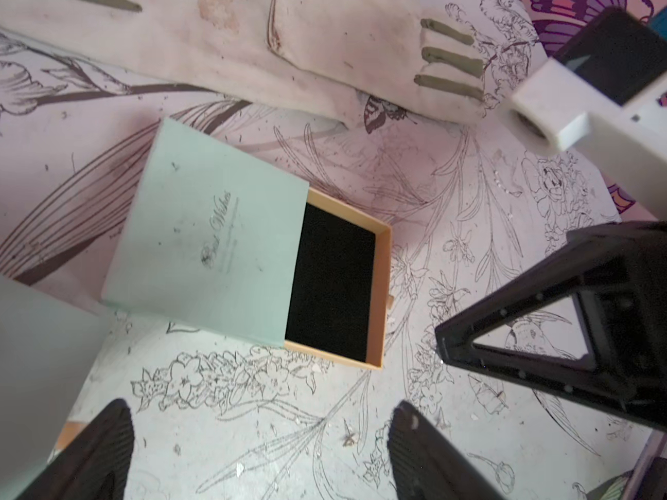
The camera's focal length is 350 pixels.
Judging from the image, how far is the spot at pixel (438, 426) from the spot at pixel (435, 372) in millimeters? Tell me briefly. About 35 mm, straight-line.
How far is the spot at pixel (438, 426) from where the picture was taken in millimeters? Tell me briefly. Around 284 mm.
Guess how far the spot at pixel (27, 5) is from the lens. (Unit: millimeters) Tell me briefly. Depth: 148 mm.
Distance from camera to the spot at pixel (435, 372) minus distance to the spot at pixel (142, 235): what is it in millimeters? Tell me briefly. My estimate is 147 mm.
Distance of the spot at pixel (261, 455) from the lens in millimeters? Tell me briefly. I'd estimate 199 mm.
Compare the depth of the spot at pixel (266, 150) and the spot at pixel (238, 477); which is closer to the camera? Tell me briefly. It looks like the spot at pixel (238, 477) is nearer.
